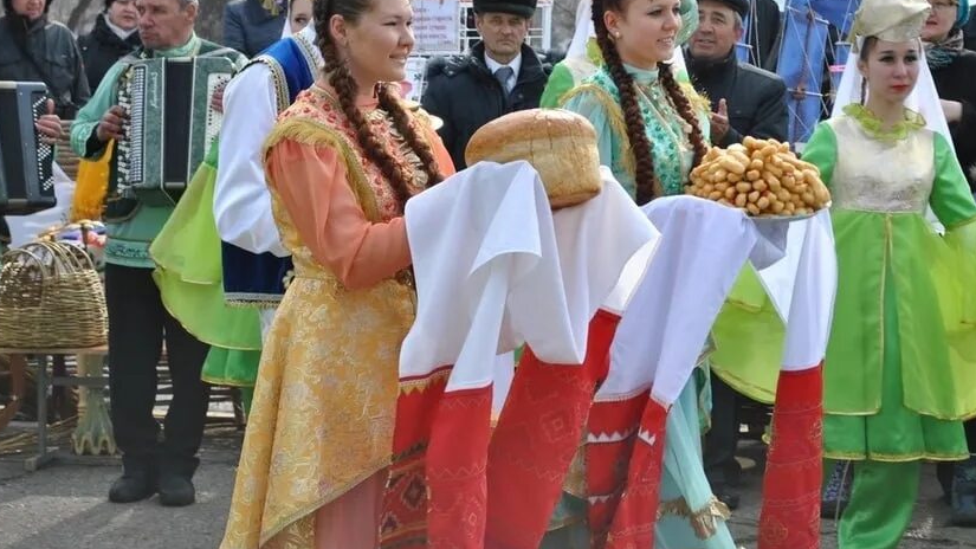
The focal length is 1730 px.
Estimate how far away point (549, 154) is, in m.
3.678
